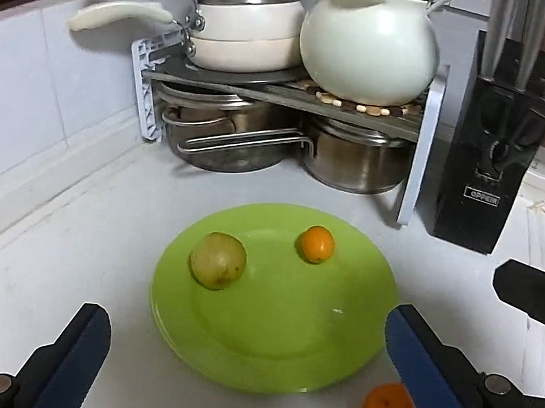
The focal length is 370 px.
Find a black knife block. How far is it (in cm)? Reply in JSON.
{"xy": [492, 165], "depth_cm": 32.4}
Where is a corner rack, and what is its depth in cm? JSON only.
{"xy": [289, 92], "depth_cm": 40.5}
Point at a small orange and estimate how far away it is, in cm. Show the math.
Location: (316, 245)
Endpoints: (301, 256), (331, 234)
Apparent size = sqrt((331 - 301)**2 + (256 - 234)**2) = 37 px
Physical size ~ 3.6 cm
Depth = focal length * physical size / apparent size = 370 * 3.6 / 37 = 36.0 cm
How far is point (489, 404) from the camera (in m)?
0.06
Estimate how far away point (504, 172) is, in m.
0.32
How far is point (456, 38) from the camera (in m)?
0.42
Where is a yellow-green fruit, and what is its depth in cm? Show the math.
Location: (217, 260)
Endpoints: (197, 282), (239, 240)
Apparent size = sqrt((239 - 197)**2 + (282 - 240)**2) = 59 px
Physical size ~ 5.2 cm
Depth = focal length * physical size / apparent size = 370 * 5.2 / 59 = 32.6 cm
